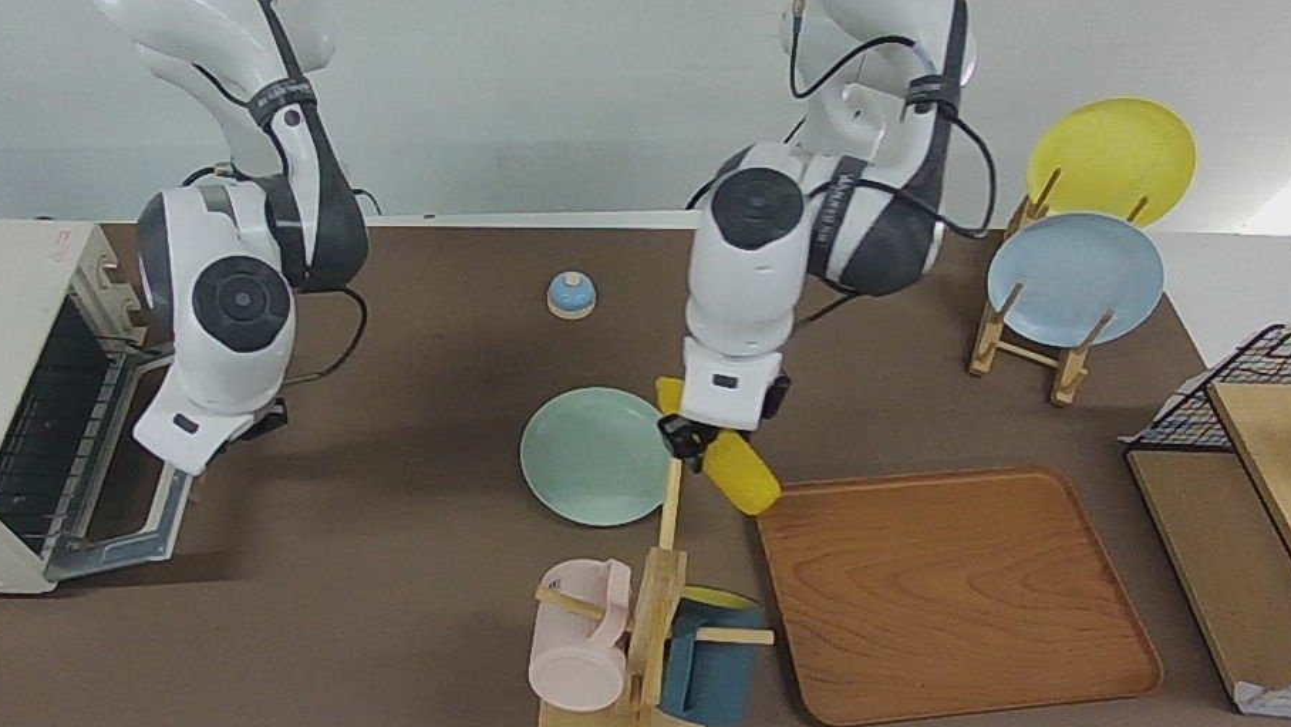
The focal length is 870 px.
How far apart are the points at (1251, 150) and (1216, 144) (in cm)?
10.6
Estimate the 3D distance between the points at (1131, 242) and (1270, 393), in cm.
21.8
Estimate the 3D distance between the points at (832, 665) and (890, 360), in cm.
41.7
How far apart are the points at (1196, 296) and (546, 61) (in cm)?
116.9
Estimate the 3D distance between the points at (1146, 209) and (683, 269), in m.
0.584
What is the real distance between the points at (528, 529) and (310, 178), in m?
0.445
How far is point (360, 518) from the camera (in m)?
0.973
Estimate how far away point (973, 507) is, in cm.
98.9
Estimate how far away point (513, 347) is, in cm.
111.8
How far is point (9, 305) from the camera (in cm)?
87.7
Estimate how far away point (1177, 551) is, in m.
0.956
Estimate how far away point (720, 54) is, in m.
1.733
